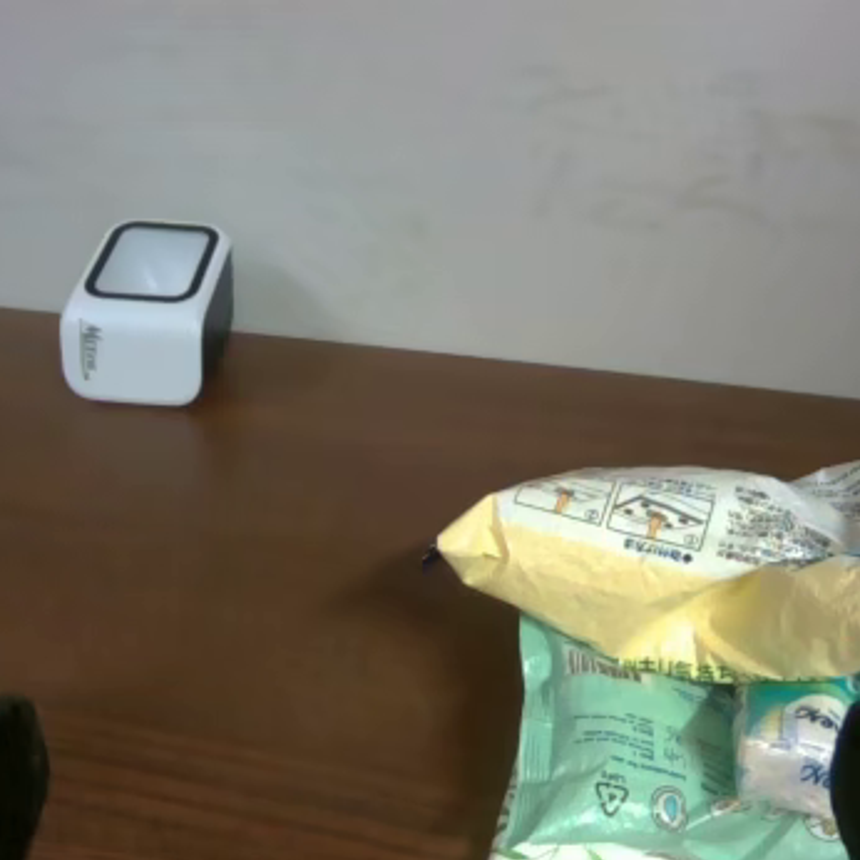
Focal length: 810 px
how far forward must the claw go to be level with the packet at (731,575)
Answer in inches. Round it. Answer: 5
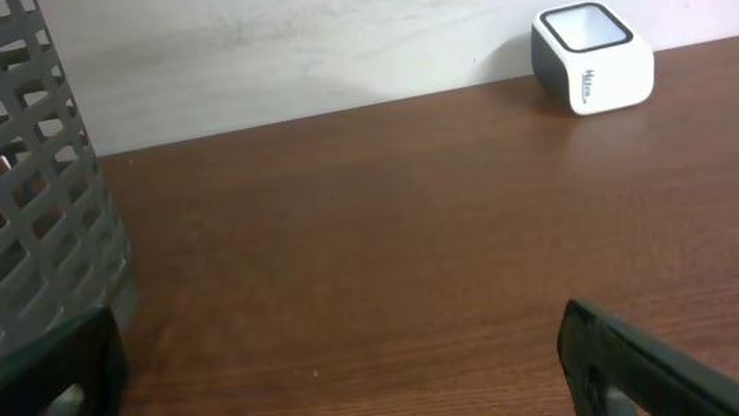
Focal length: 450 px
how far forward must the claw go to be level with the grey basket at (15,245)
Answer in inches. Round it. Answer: 5
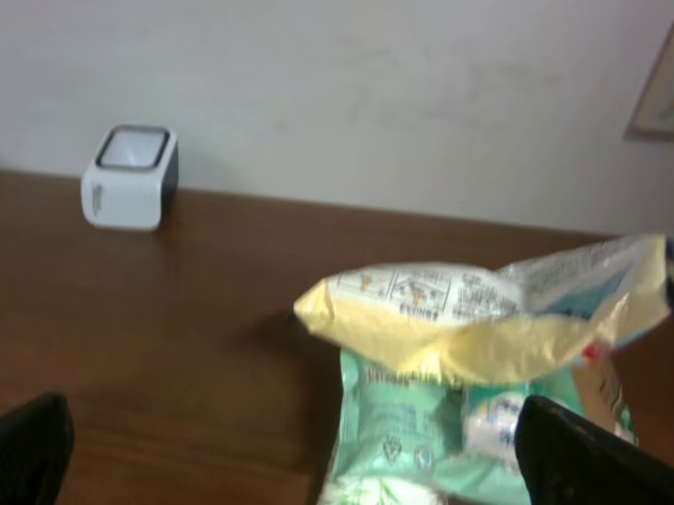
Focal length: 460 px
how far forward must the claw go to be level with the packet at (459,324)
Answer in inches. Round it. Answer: 5
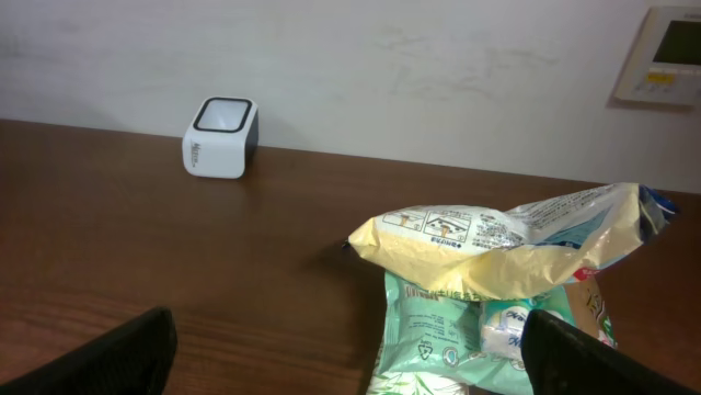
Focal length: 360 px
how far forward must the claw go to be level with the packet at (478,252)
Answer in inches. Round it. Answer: 5
